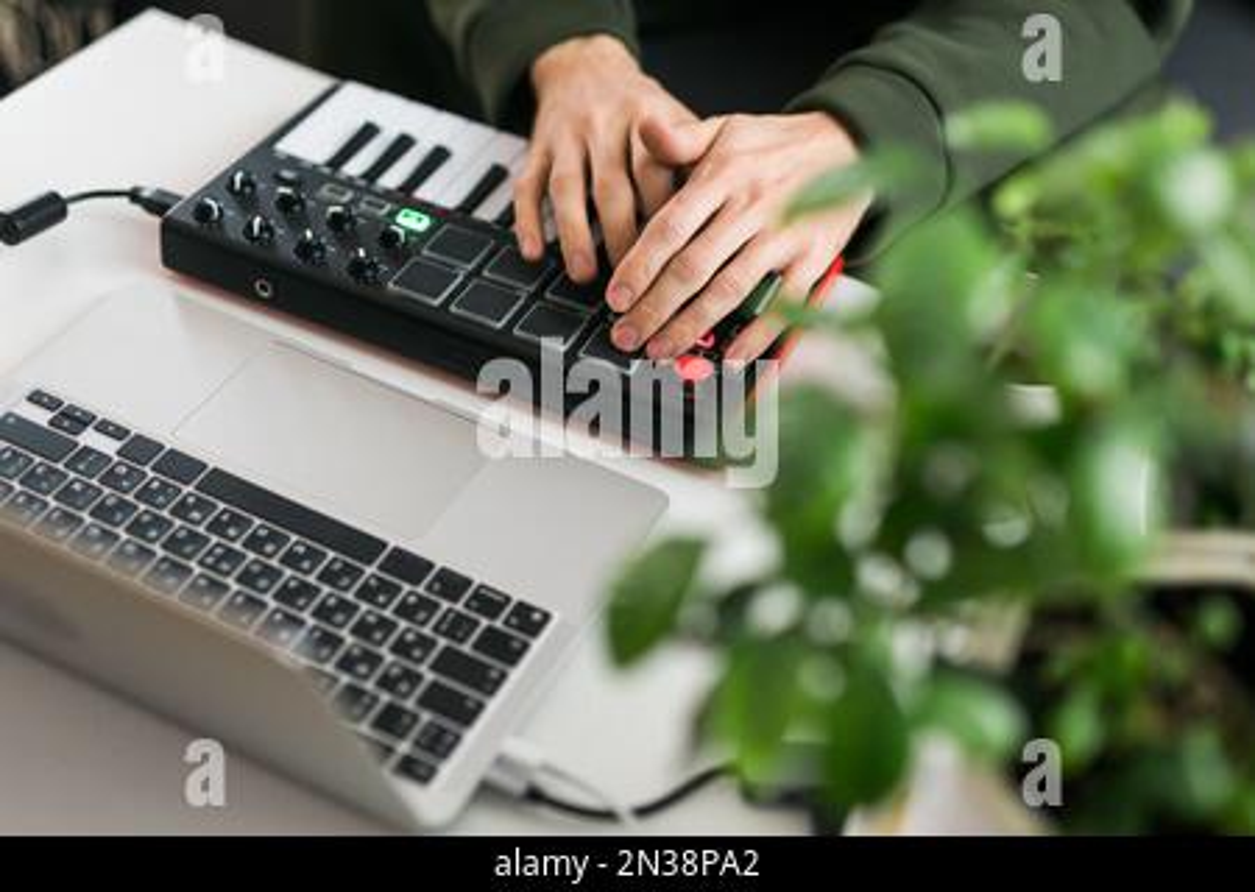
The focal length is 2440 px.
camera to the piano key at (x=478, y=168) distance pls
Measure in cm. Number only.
124.9
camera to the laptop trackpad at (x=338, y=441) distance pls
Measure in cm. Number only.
113.1
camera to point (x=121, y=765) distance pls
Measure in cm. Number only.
101.9
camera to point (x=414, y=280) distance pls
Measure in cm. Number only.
117.2
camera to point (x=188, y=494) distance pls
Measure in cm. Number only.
108.5
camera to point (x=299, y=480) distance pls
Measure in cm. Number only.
110.6
